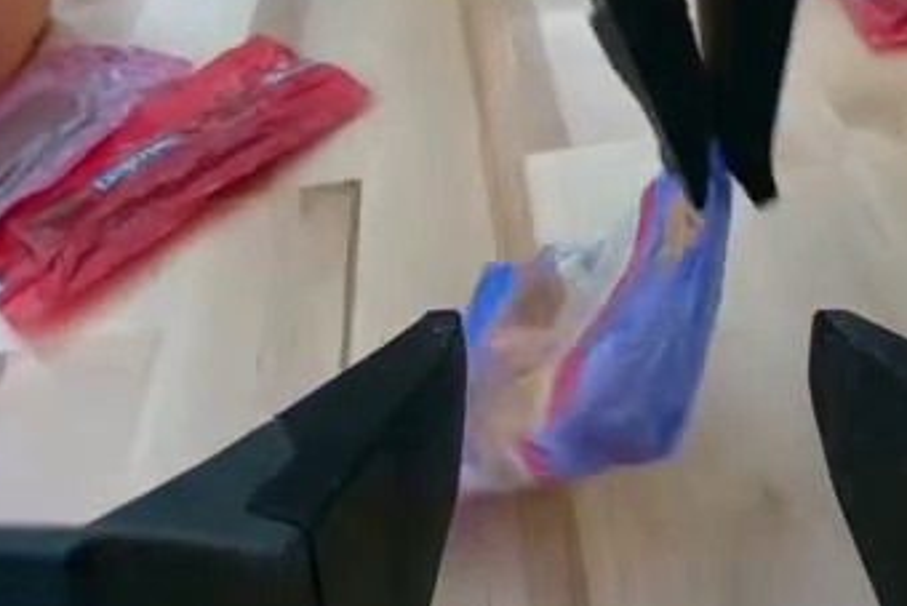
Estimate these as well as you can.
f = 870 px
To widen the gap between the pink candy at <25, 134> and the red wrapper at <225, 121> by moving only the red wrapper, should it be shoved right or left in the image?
right

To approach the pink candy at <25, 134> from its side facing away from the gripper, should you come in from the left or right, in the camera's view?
left

